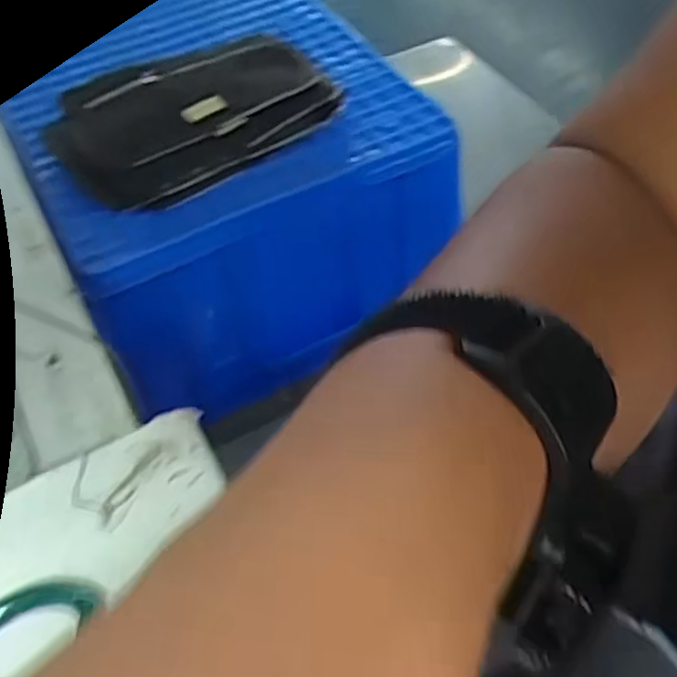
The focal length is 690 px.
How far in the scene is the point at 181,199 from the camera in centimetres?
51.4

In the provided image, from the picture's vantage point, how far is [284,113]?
52.6 centimetres

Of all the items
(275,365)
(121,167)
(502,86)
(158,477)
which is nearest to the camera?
(158,477)

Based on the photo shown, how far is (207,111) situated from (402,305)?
412 millimetres

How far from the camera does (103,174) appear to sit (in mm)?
508

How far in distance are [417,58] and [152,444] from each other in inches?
33.64

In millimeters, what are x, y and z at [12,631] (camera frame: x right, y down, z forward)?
(-123, 111, 260)

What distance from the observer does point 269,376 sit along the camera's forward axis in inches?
25.30

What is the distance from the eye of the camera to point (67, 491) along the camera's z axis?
297 millimetres

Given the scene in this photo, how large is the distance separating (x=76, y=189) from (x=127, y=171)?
1.65 inches

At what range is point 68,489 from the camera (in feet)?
0.97

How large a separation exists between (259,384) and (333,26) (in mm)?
353

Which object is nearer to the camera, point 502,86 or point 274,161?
point 274,161

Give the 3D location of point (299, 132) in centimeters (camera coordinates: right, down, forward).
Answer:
(-3.0, -16.0, 53.3)

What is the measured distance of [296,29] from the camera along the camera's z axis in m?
0.66

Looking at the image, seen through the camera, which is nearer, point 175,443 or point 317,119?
point 175,443

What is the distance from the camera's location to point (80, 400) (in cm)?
35.2

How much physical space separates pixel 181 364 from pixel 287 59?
0.894 ft

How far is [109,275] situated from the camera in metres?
0.53

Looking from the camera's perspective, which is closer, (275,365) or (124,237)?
(124,237)

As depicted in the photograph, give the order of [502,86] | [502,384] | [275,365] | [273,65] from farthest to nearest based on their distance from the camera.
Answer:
[502,86] > [275,365] > [273,65] > [502,384]

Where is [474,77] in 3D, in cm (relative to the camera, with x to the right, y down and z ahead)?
(17.6, -33.7, 88.9)

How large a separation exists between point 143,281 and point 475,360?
0.44 m
